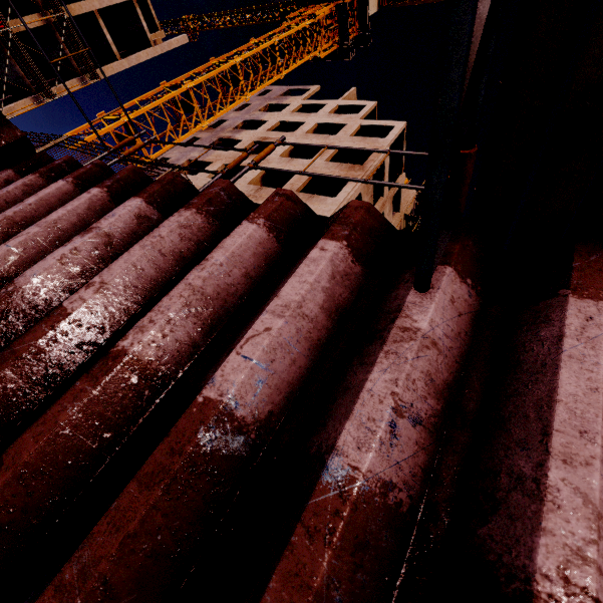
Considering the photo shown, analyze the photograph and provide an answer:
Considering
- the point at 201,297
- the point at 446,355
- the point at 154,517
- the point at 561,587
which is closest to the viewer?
the point at 561,587

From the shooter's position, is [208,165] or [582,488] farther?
[208,165]

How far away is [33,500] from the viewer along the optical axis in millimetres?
1065

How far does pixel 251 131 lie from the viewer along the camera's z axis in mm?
28605

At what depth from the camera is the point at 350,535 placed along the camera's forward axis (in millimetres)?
803

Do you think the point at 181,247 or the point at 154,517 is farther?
the point at 181,247

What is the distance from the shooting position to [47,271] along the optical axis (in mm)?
1848

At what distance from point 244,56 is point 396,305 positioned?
28715mm

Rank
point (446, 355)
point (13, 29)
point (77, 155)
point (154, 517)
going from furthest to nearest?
point (13, 29), point (77, 155), point (446, 355), point (154, 517)

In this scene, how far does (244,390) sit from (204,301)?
1.80ft

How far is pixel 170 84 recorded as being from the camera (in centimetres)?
2151

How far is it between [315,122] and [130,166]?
93.9ft

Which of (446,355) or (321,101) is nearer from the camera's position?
(446,355)

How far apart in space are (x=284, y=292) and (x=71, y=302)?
1.08m

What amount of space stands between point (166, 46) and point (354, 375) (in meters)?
41.1

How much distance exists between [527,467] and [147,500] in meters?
1.05

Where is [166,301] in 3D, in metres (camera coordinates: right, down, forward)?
(-0.61, 0.00, 1.47)

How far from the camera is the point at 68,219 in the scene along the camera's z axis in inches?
89.9

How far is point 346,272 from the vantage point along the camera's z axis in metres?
1.49

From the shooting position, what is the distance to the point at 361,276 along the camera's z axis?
4.99 ft

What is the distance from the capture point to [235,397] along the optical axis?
1.11m

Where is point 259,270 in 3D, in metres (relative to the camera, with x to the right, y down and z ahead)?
(-0.22, -0.16, 1.67)

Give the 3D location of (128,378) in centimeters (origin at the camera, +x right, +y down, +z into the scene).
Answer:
(-68, 30, 128)
